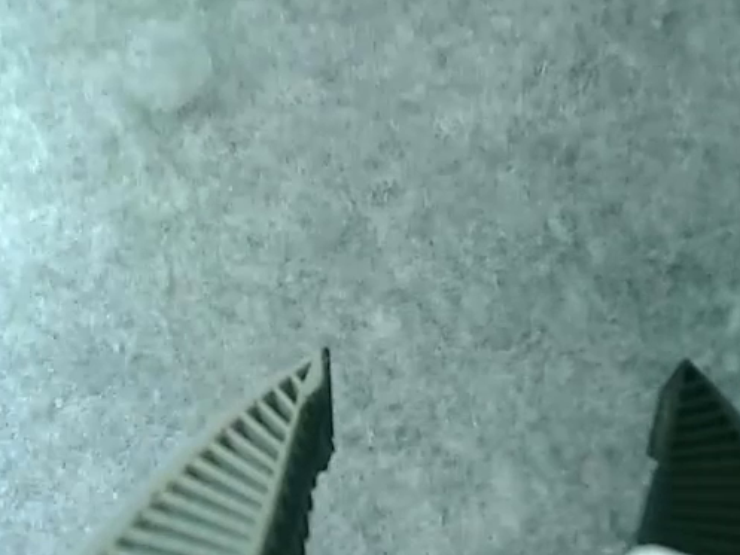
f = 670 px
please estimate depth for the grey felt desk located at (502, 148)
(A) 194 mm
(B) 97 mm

(A)

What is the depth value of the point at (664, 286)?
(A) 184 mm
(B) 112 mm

(A)

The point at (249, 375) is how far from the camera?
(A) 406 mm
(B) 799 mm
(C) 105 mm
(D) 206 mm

(D)

